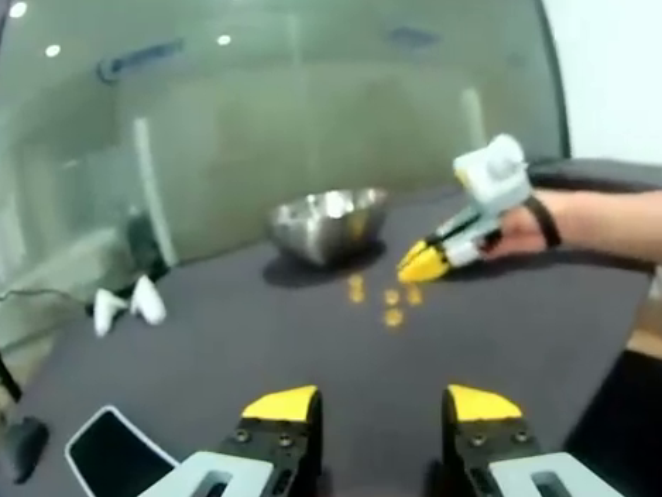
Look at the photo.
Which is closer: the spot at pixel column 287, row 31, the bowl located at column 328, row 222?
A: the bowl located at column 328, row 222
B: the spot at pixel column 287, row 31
A
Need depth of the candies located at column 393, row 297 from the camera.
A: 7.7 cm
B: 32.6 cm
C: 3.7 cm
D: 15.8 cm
B
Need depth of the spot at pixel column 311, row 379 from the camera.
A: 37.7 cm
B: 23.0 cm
B
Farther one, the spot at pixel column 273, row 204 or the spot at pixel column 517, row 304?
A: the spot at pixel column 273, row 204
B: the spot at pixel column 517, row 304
A
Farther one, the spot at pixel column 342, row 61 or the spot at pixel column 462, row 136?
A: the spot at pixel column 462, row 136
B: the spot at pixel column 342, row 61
A
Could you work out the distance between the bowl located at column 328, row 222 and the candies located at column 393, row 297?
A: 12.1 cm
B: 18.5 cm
A
